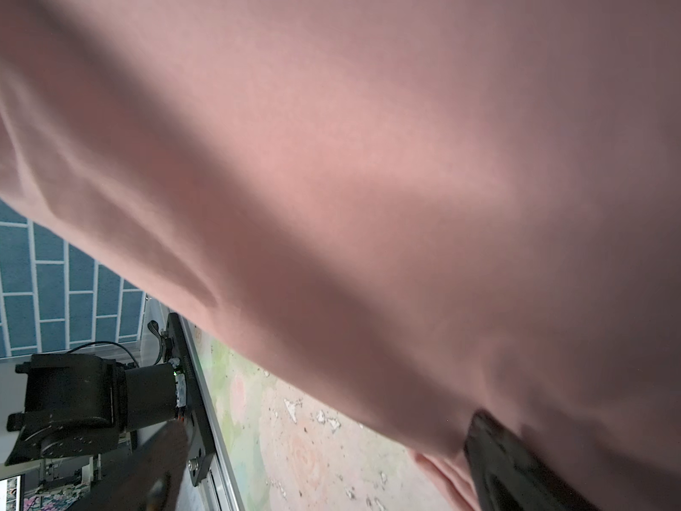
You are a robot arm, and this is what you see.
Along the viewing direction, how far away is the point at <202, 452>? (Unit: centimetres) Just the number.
26.3
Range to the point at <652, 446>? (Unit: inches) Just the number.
2.7
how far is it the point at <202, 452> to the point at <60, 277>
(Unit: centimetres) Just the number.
43.7
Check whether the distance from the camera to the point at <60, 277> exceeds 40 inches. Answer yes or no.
No
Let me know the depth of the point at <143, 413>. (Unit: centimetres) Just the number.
26.9
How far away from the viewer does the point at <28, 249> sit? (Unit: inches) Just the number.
16.7
